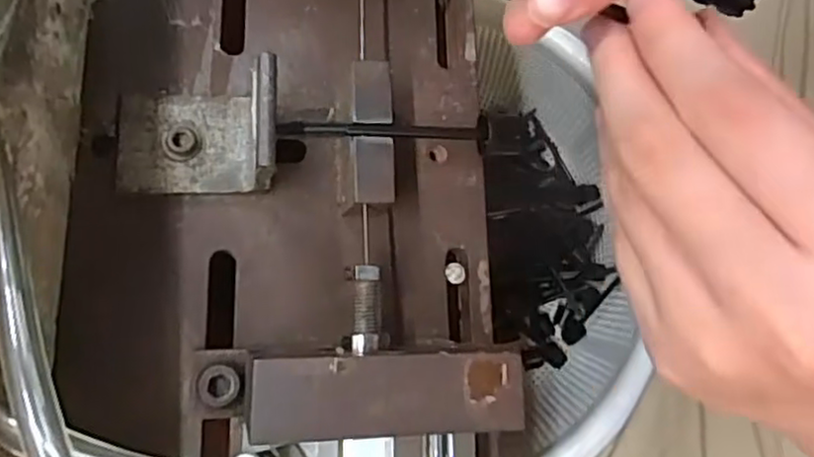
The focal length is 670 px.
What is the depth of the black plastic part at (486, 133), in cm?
23.2
